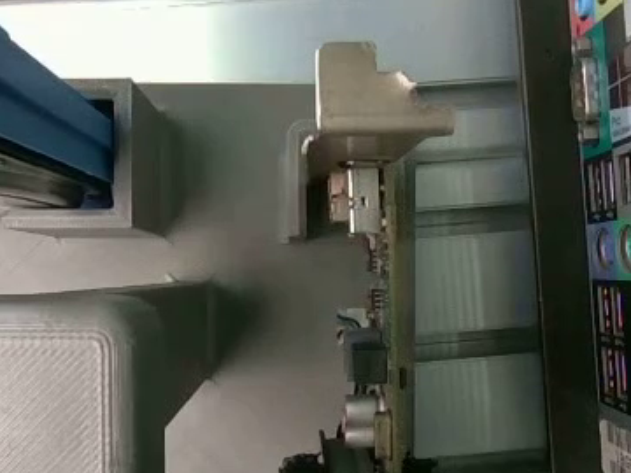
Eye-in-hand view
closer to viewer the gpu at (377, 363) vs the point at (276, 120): the gpu at (377, 363)
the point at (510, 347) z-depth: 22.0 centimeters
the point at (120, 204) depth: 17.5 centimeters
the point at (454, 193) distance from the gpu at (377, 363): 9.0 centimeters
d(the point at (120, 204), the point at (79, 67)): 7.0 centimeters
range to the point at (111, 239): 21.3 centimeters
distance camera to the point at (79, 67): 22.2 centimeters
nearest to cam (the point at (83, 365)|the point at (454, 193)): the point at (83, 365)
